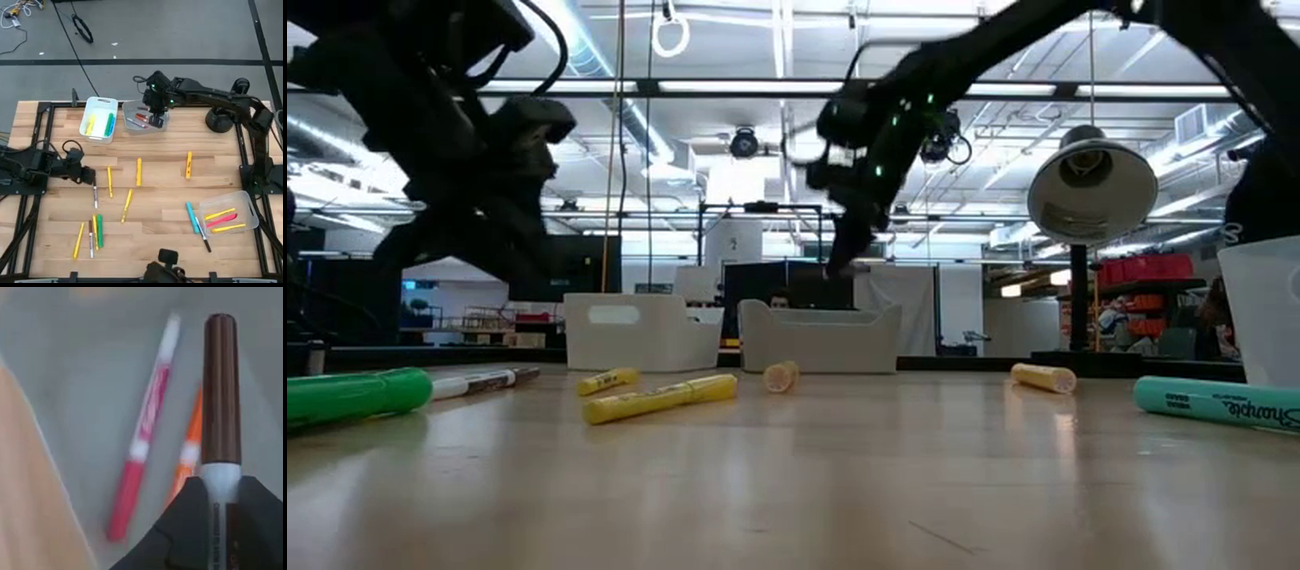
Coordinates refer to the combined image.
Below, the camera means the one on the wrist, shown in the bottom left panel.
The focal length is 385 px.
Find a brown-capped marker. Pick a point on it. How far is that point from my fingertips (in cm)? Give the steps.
Where the fingertips would meet: pixel (216, 495), depth ≈ 10.9 cm
Brown-capped marker: pixel (219, 393), depth ≈ 11.1 cm
Forward = object depth - fingertip depth = 11.1 - 10.9 = 0.2 cm
Right of the fingertips ≈ 0.1 cm
Down from the fingertips ≈ -2.9 cm
Straight-line distance = √(forward² + right² + down²) = √(0.2² + 0.1² + (-2.9)²) = 2.9 cm
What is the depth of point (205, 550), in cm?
6.6
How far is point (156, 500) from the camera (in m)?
0.223
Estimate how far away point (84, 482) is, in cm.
22.2
